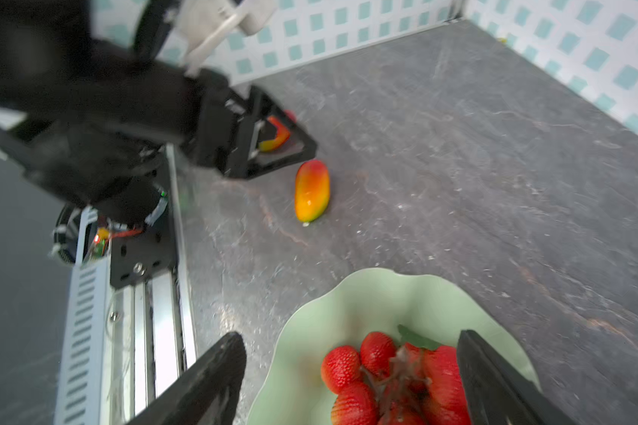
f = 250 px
Estimate the distance from the fingertips to the pale green fruit bowl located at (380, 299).
Answer:
17.3 centimeters
